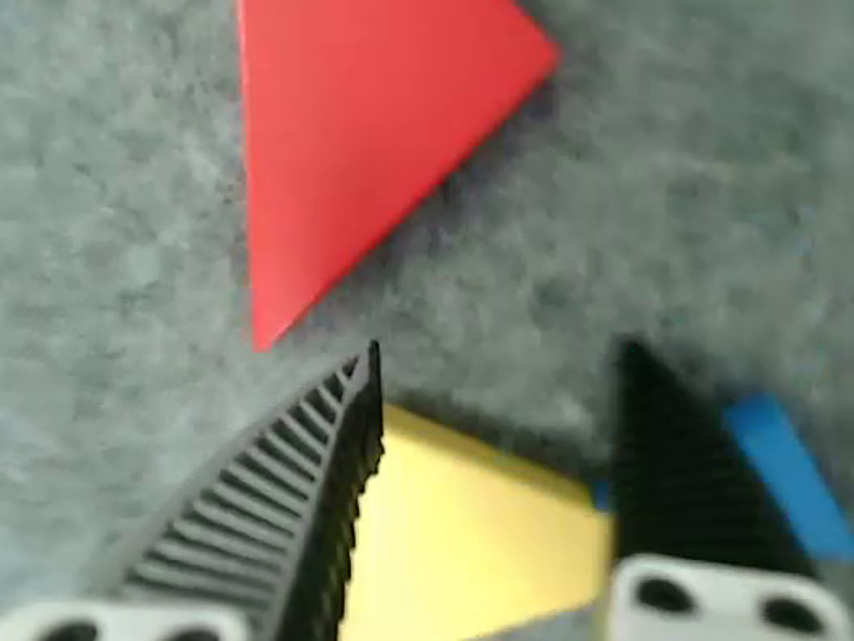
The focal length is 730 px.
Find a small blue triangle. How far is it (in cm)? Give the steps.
Location: (793, 478)
Endpoints: (741, 397), (843, 560)
Size in pixels = √((843 − 741)² + (560 − 397)²) = 192 px
Physical size ≈ 2.9 cm
Distance from the camera = focal length × physical size ÷ size in pixels = 730 × 2.9 ÷ 192 = 11.0 cm
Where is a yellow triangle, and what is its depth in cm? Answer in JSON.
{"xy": [469, 543], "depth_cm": 12.4}
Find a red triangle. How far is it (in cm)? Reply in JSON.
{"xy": [358, 67], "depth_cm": 10.0}
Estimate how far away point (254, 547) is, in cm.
8.2
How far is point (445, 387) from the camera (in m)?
0.121
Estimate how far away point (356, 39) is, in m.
0.099
